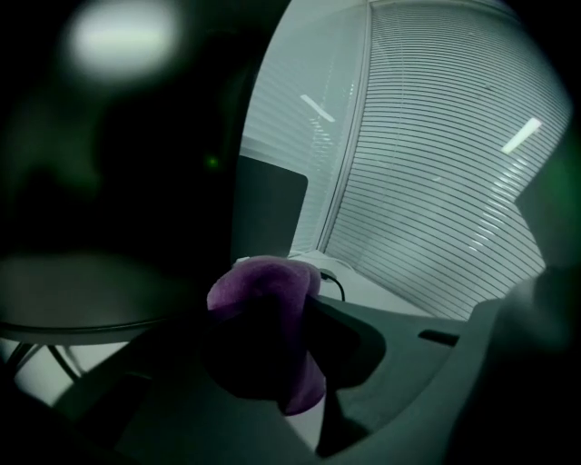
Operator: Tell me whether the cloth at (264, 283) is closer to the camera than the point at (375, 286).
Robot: yes
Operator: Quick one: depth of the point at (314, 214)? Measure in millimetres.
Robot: about 489mm
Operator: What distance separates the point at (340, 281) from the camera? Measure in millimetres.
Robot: about 386mm
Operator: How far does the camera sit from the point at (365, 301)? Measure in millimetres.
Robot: about 316mm
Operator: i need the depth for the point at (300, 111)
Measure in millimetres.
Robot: about 287mm
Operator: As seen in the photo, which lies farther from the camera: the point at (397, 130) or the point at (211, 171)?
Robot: the point at (397, 130)
